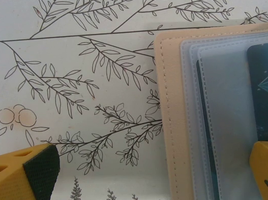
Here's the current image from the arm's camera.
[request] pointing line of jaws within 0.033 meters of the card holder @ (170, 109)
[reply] Yes
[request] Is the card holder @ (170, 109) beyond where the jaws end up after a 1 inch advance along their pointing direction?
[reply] No
